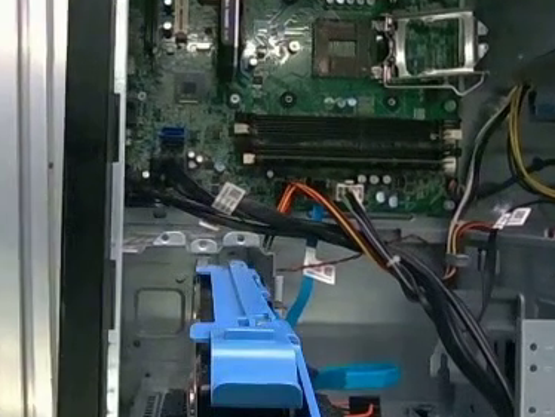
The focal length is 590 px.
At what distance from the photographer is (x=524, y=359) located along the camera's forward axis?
0.984 feet

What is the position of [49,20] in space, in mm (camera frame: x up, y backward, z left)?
(143, -424, 172)

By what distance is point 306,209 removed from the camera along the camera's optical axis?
412 mm

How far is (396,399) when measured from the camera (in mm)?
461

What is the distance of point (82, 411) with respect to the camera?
10.12 inches

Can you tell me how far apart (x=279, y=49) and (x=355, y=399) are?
0.248 metres

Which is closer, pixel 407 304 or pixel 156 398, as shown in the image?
pixel 156 398

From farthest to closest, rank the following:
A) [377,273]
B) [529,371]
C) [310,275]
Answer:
[377,273] > [310,275] > [529,371]

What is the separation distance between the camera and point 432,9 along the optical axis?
0.433m

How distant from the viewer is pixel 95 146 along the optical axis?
258 millimetres

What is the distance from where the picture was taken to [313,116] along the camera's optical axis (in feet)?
1.399

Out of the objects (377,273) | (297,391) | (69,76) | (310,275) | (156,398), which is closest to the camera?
(297,391)

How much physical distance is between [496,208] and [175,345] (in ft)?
0.853

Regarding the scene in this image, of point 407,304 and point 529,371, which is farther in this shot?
point 407,304

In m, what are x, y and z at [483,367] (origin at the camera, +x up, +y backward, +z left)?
(-0.087, -0.339, -0.111)

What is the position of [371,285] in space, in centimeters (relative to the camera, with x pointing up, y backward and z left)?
(-5.8, -45.8, -7.0)

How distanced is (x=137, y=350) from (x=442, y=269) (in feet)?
0.764

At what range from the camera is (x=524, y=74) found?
1.337 feet

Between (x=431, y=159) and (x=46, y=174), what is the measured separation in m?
0.281

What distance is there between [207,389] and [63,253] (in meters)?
0.157

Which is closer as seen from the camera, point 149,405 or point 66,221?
point 66,221

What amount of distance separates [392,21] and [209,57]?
0.444 ft

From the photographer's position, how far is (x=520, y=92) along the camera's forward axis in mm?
441
